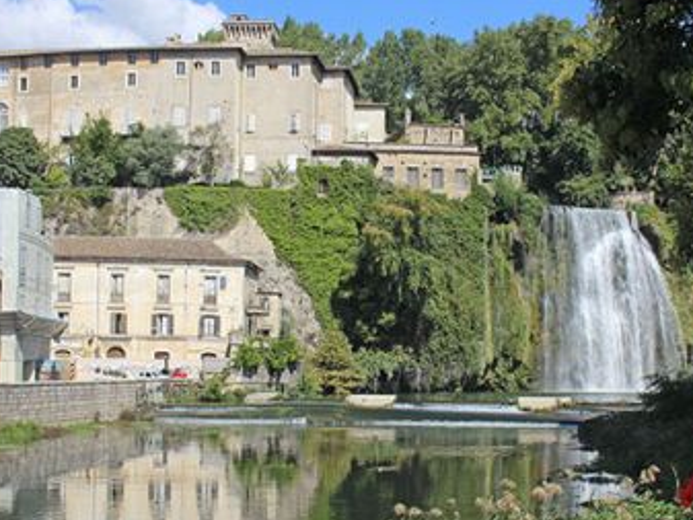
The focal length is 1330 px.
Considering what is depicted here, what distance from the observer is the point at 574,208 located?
76.9m

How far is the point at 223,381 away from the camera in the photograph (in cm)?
6521

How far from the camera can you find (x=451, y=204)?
75.7 metres

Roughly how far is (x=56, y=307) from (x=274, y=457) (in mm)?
37252

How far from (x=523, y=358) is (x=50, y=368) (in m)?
24.9

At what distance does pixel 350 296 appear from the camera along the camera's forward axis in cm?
7436

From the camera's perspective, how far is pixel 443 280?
71.1 m

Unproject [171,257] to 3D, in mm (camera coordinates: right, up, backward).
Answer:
(-9566, 111, -72769)

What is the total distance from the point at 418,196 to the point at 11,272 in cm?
2353

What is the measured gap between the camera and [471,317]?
71.4 meters

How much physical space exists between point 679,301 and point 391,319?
1631 centimetres

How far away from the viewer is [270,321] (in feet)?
244

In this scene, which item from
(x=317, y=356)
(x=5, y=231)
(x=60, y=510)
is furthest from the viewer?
(x=317, y=356)

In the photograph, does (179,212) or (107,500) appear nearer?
(107,500)

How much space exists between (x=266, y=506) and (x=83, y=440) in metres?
18.0

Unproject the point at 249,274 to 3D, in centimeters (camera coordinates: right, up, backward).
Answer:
(-540, -81, -7442)

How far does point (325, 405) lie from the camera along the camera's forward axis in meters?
61.7

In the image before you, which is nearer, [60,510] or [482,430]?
[60,510]

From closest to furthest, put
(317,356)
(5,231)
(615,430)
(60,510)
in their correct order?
(60,510), (615,430), (5,231), (317,356)

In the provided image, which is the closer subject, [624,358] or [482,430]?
[482,430]

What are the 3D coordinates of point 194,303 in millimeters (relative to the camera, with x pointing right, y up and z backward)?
(-8279, -2350, -72381)

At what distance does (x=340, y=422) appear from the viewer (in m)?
52.7

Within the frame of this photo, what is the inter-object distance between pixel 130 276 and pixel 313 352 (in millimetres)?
10862
